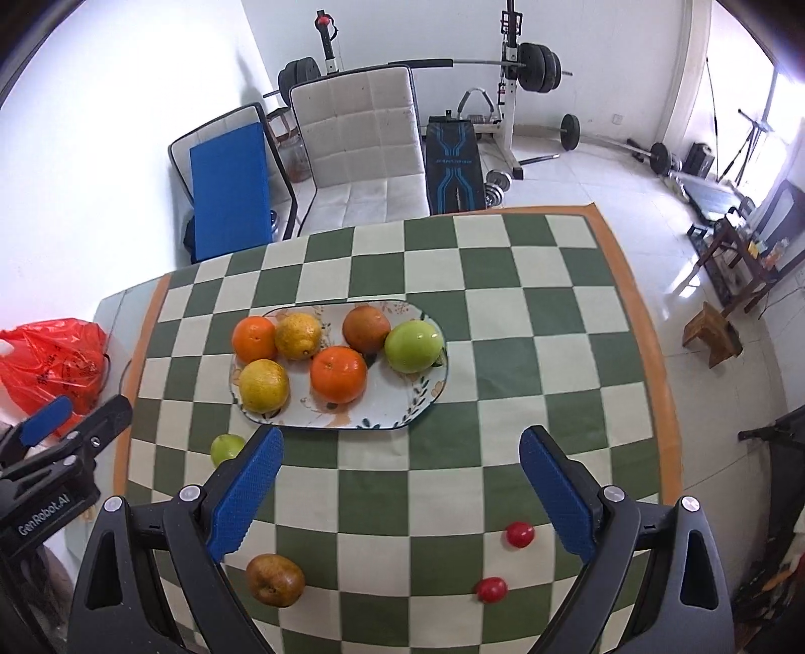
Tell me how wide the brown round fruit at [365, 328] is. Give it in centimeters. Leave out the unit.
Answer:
4.8
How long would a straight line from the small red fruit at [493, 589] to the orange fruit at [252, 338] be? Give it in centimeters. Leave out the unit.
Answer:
38.5
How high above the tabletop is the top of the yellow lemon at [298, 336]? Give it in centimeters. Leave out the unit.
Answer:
6.2
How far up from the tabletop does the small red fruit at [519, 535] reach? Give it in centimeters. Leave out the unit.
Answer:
2.2
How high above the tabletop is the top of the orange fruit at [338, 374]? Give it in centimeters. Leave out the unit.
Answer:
5.6
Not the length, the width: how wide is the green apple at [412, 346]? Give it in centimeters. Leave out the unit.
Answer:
5.9
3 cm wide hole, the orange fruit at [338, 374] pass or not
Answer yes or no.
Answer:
no
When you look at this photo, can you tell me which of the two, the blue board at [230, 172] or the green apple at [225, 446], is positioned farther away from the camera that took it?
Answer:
blue board
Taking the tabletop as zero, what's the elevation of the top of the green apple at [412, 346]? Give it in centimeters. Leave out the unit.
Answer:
5.4
